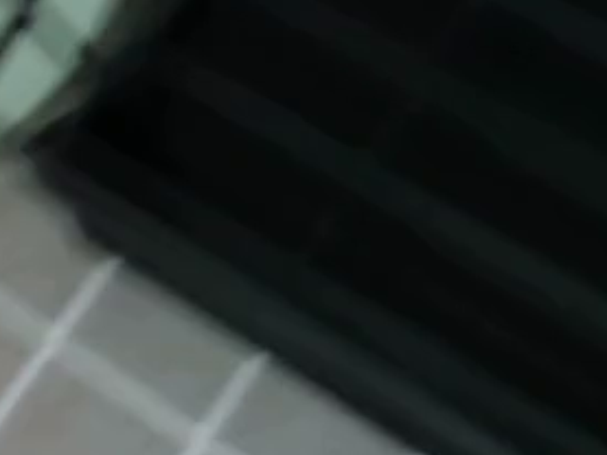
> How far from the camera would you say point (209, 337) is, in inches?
Its depth is about 14.1in.
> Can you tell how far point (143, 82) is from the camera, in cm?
Roughly 36.0cm.
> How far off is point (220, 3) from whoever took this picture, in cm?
36.3cm.
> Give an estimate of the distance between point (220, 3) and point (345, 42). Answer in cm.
3.6cm
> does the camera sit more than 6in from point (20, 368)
yep
